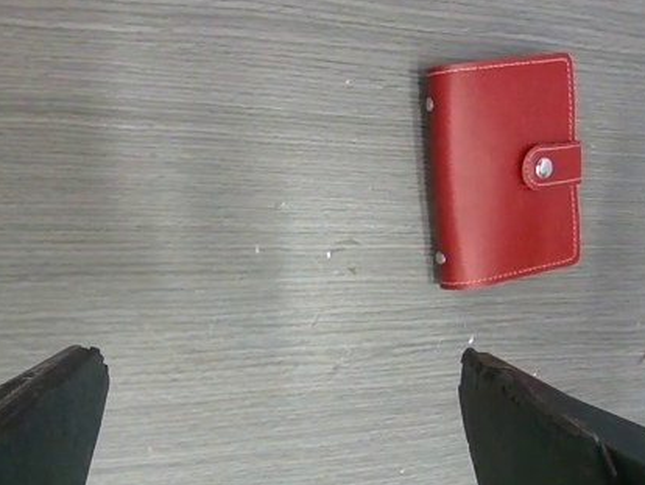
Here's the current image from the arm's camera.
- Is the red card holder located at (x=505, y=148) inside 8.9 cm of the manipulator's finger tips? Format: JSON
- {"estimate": false}
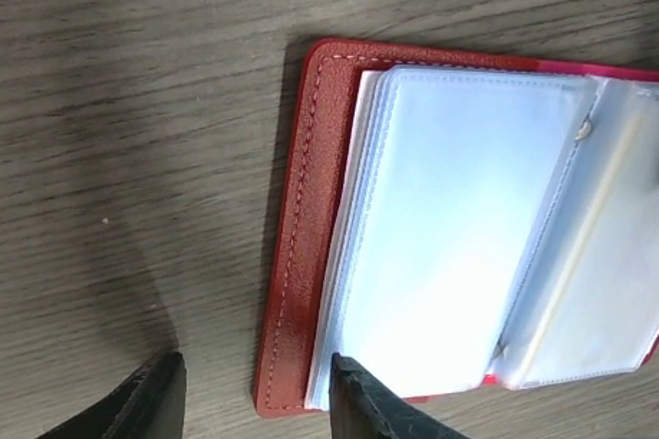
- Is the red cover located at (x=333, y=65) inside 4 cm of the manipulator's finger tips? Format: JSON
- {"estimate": false}
